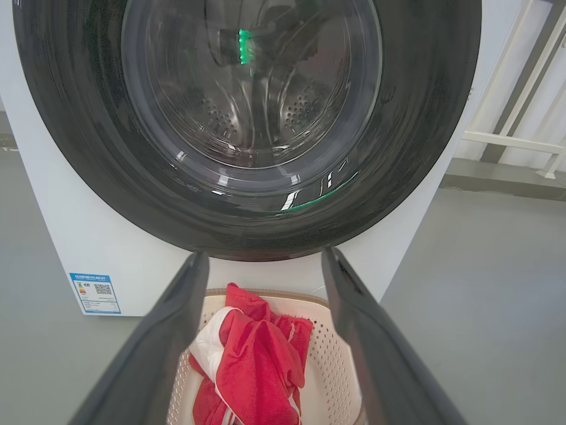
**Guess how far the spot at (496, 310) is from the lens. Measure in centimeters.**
68.6 cm.

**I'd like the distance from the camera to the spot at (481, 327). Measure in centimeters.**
63.6 cm.

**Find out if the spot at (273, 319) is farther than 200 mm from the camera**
Yes.

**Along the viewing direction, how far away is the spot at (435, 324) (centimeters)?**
62.9 cm.

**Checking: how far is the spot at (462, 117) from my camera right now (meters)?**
0.379 m.

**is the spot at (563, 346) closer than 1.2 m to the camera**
Yes.

